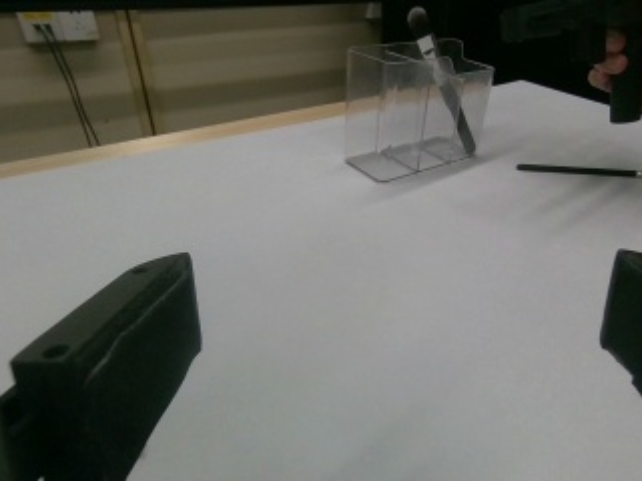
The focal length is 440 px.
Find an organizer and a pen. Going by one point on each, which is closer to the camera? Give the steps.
Organizer: pixel (418, 97), depth ≈ 34.8 cm
Pen: pixel (532, 167), depth ≈ 41.1 cm
Depths: 34.8 < 41.1
Closer to the camera: organizer
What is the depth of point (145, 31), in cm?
127.3
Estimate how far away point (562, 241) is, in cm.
31.2
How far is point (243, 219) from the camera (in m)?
0.317
